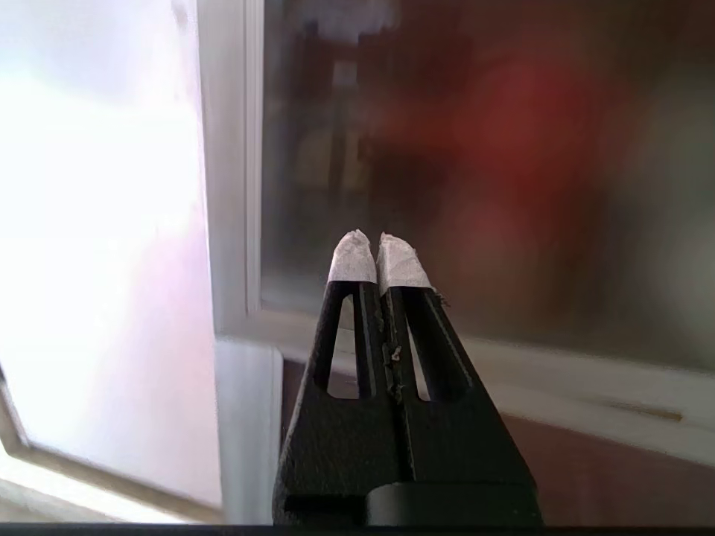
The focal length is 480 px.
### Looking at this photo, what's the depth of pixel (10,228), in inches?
I'd estimate 29.3 in.

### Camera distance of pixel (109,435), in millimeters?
I'd estimate 962 mm.

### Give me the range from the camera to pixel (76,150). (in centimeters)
Maybe 64.2 cm.

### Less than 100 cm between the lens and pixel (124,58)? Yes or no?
yes

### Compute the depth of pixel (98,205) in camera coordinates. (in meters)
0.678 m or so.

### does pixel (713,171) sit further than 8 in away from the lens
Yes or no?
yes

